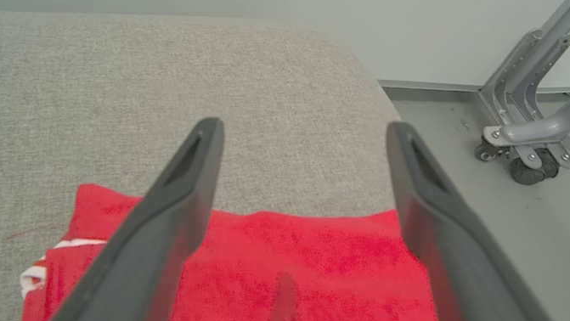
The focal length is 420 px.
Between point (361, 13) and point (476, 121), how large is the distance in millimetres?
455

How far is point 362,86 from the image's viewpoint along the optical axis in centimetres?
32.7

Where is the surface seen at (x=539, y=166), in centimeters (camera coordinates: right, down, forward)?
(54.3, 1.4, 85.9)

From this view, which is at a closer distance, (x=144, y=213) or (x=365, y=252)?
(x=144, y=213)

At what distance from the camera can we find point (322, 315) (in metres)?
0.173

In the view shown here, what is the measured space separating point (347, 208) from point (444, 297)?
175 mm

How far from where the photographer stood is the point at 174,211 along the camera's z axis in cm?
8.3

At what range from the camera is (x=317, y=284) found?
7.03 inches

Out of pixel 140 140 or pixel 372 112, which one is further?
pixel 372 112

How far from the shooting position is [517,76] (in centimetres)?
91.1

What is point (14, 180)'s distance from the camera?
0.674 ft

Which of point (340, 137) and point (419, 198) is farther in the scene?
point (340, 137)

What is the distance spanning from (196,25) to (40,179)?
0.166 meters

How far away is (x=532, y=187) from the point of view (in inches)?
34.16

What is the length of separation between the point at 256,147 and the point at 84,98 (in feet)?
0.343

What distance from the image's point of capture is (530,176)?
0.862m

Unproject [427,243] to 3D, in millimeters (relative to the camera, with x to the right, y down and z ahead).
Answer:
(26, 15, 78)
